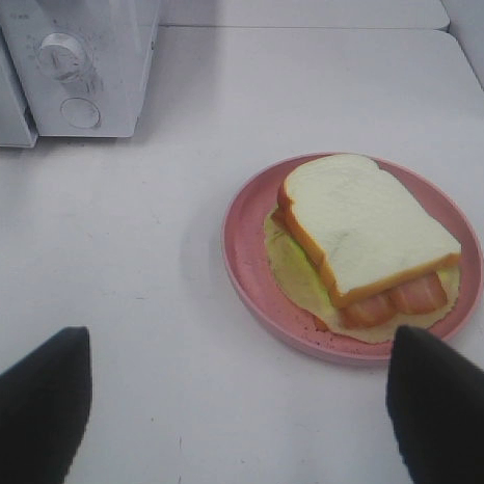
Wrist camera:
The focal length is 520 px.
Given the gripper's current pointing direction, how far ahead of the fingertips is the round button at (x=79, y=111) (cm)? Close to 40.0 cm.
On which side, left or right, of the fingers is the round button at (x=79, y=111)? Looks like left.
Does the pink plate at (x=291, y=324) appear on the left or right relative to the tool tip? Going by the photo, right.
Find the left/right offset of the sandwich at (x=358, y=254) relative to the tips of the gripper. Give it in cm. Approximately 9.1 cm to the right.
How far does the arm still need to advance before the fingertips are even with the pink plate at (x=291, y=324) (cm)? About 24.1 cm along the axis.
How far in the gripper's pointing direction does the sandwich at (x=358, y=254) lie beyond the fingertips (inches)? Close to 9.8 in.
